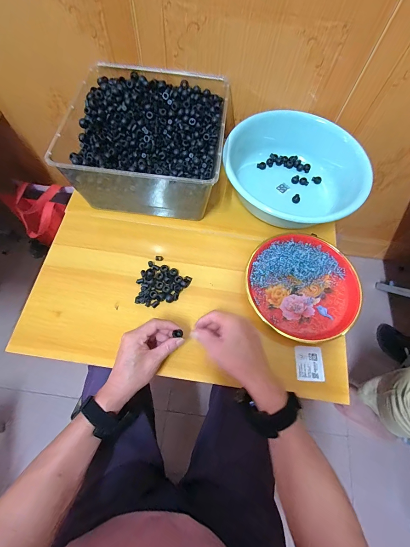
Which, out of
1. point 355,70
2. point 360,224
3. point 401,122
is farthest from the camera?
point 360,224

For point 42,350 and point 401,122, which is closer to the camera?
point 42,350

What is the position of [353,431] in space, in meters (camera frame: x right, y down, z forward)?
(0.474, 0.505, 0.848)

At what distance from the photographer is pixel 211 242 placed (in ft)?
1.846

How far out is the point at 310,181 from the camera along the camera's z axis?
0.629 m

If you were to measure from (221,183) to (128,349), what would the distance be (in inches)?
16.97

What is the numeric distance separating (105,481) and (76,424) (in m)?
0.138

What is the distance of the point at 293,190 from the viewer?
0.620 metres

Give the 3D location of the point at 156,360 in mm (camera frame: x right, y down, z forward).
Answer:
(-76, 135, 413)

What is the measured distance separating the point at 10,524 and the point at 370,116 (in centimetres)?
90.6

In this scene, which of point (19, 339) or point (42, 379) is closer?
point (19, 339)

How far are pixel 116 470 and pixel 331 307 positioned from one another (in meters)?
0.473

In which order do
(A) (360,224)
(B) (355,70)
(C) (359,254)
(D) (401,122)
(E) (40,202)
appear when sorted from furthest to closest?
1. (C) (359,254)
2. (A) (360,224)
3. (E) (40,202)
4. (D) (401,122)
5. (B) (355,70)

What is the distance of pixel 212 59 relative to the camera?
1.766 feet

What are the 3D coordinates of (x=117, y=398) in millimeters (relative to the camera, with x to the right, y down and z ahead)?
(-128, 183, 387)

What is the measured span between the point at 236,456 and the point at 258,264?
0.341 m

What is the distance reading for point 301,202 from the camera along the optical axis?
606 mm

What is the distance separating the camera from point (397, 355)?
35.41 inches

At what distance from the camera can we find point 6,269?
1015mm

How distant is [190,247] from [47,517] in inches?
17.67

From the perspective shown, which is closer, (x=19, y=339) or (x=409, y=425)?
(x=19, y=339)

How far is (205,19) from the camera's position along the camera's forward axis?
0.476 metres

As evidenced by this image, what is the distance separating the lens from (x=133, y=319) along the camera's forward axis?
0.496 metres
